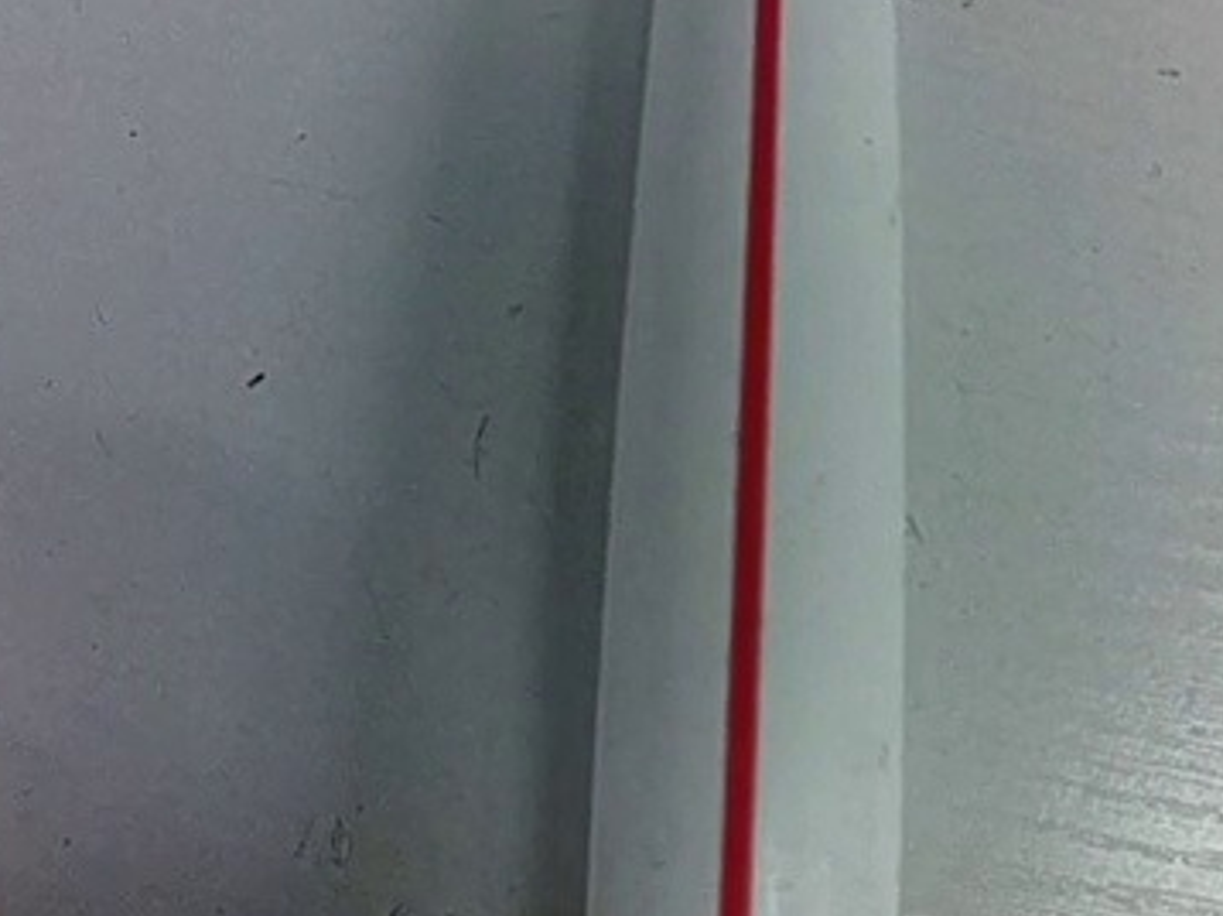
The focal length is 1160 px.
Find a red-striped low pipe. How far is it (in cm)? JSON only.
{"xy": [746, 835], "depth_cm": 8.9}
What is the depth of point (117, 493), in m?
0.116
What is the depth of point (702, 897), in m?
0.087
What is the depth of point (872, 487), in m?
0.105
